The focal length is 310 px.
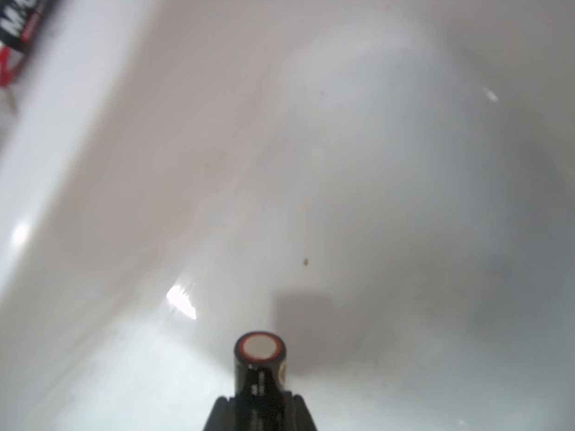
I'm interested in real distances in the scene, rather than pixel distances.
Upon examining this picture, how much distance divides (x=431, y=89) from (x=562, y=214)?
5.2 centimetres

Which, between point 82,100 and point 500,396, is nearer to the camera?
point 82,100

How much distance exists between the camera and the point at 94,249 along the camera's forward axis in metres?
0.093

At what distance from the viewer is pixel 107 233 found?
9.3cm

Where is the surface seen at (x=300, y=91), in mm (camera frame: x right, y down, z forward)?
(3, -31, 87)

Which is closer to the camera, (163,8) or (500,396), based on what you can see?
(163,8)

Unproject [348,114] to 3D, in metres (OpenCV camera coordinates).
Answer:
(0.016, -0.025, 0.088)

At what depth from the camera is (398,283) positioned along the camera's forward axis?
0.099m

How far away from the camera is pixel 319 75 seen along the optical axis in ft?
0.283

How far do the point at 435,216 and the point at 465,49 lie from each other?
0.134 ft

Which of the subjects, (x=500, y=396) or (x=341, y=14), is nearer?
(x=341, y=14)

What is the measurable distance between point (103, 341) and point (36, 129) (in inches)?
2.59

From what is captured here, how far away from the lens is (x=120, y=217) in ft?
0.301

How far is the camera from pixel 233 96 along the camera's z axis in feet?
0.283

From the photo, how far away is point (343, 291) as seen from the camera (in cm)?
9.9

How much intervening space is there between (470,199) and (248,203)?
0.208 feet

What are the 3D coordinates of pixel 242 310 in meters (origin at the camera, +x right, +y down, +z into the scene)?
(-0.015, 0.029, 0.098)

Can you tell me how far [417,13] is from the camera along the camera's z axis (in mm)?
85

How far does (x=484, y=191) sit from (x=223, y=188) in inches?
2.93

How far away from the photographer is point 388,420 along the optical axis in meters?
0.111

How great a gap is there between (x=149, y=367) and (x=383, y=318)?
3.18 inches
